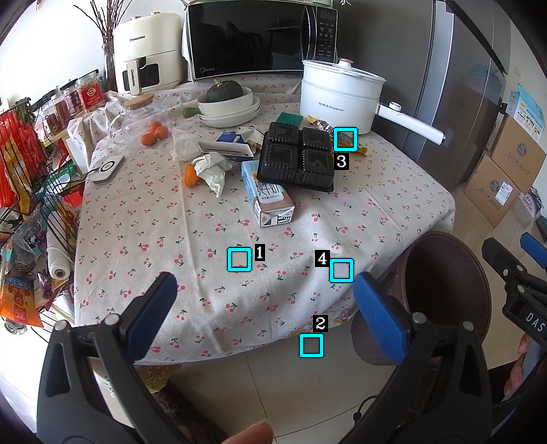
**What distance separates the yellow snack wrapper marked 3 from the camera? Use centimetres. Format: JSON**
{"answer_cm": 39.4}

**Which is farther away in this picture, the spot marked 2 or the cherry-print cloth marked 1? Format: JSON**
{"answer": "spot marked 2"}

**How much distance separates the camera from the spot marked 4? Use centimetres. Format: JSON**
{"answer_cm": 24.0}

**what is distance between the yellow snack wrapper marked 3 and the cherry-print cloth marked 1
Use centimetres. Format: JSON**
{"answer_cm": 32.3}

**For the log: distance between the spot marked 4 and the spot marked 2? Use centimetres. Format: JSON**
{"answer_cm": 33.3}

